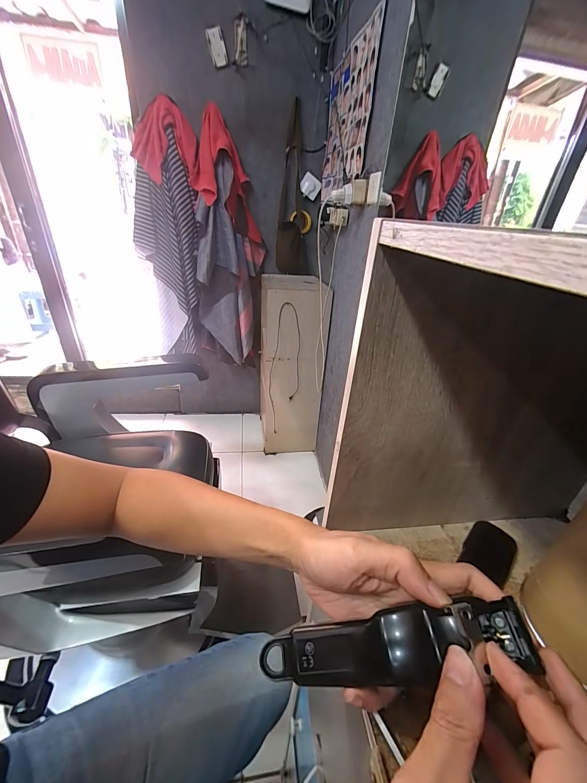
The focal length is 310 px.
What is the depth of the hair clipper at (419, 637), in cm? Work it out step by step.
Endpoints: (259, 658), (530, 633)
Real span ≈ 18.2 cm
Span in pixels = √((530 - 259)² + (658 - 633)²) = 272 px
Depth = focal length · real span / span in pixels = 310 · 18.2 / 272 = 20.7 cm
